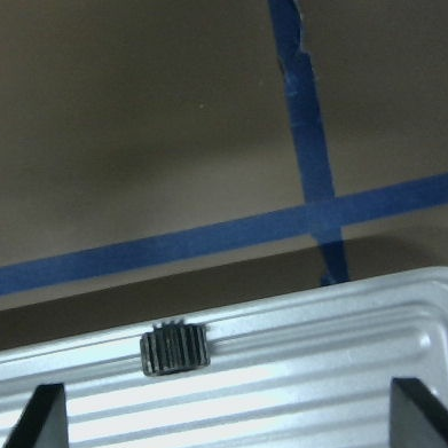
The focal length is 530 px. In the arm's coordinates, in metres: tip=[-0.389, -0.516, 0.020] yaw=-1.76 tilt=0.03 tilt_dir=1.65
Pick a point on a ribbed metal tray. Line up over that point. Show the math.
Ribbed metal tray: pixel (289, 401)
Where the gripper would land: (222, 361)
Error right in the picture: about 0.023 m
Error up in the picture: about -0.016 m
Picture right, in the arm's axes = (cos(yaw), sin(yaw)) = (cos(-1.76), sin(-1.76)) = (-0.188, -0.982)
Picture up, in the arm's axes = (-sin(yaw), cos(yaw)) = (0.982, -0.188)
Move = error right * picture right + error up * picture up = 0.023 * (-0.188, -0.982) + (-0.016) * (0.982, -0.188) = (-0.020, -0.020) m
Goal = tip + move = (-0.389, -0.516) + (-0.020, -0.020) = (-0.409, -0.536) m
Distance to move = sqrt((-0.020)^2 + (-0.020)^2) = 0.028 m
Lined up before the move (within 0.02 m)? 0.028 >= 0.02, so no
